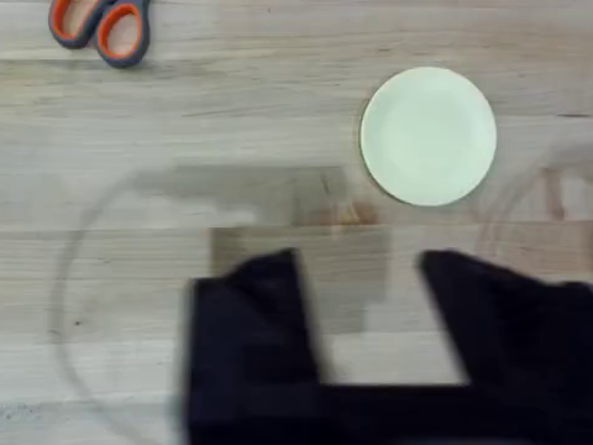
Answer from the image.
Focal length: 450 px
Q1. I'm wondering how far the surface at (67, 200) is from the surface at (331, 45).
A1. I get 25.2 centimetres.

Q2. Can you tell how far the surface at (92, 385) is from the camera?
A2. Estimated at 35.2 centimetres.

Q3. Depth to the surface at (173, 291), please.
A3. Approximately 36.1 centimetres.

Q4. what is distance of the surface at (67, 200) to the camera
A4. About 34.8 centimetres from the camera.

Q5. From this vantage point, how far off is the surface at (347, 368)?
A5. About 38.2 centimetres.

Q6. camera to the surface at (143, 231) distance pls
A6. Approximately 35.7 centimetres.

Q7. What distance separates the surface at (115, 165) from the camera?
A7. Maybe 35.4 centimetres.

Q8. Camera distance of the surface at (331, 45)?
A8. Estimated at 38.0 centimetres.

